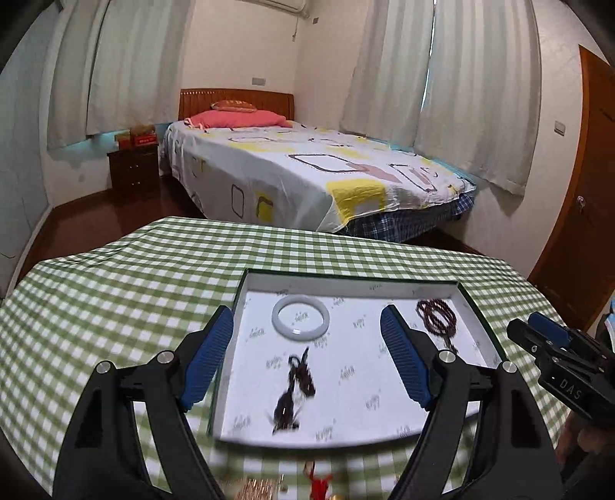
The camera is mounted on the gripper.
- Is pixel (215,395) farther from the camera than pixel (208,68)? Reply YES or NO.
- NO
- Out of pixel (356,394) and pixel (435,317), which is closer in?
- Pixel (356,394)
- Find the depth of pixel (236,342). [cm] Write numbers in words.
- Twenty-four centimetres
